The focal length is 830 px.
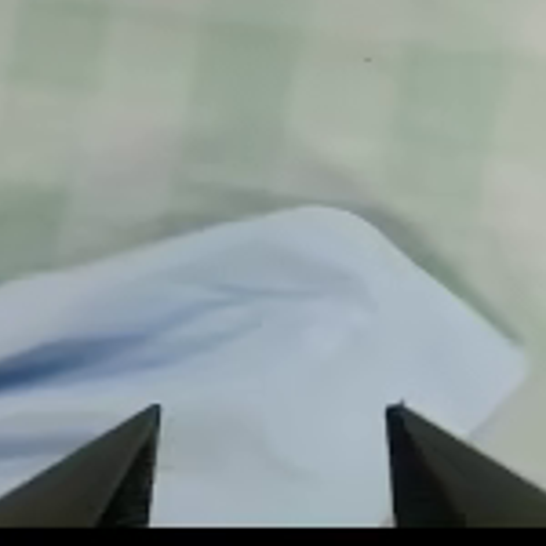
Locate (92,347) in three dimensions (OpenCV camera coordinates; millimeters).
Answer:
(-73, 30, 336)

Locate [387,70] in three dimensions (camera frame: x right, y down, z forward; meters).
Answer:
(0.045, -0.079, 0.326)

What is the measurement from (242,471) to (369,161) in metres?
0.131

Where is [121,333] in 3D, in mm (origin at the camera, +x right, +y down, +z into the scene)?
(-60, 24, 334)

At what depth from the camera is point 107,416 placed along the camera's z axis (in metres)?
0.334

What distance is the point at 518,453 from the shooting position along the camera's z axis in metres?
0.315

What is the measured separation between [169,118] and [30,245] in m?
0.078

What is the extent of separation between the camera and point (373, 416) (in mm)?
322

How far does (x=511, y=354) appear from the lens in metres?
0.316

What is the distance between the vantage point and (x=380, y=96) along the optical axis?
32.6 cm

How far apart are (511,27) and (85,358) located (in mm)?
211

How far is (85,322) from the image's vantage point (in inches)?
13.16

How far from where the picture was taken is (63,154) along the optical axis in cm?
34.3

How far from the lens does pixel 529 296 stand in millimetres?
316

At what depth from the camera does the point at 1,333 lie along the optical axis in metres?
0.337

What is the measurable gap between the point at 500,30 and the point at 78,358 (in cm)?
21.0

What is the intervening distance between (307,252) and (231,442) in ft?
0.264

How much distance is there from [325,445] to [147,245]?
0.349ft
